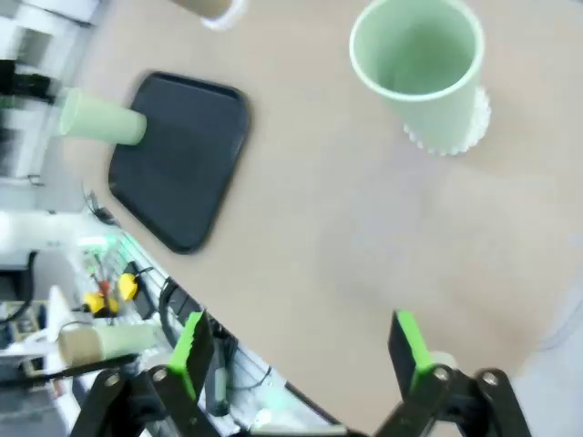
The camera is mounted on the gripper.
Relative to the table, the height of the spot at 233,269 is 0.0 centimetres.
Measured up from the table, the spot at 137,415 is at 28.5 centimetres.
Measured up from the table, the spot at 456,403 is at 23.3 centimetres.
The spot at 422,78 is 5.1 centimetres above the table.
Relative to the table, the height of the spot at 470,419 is 23.2 centimetres.
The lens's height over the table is 34.3 centimetres.
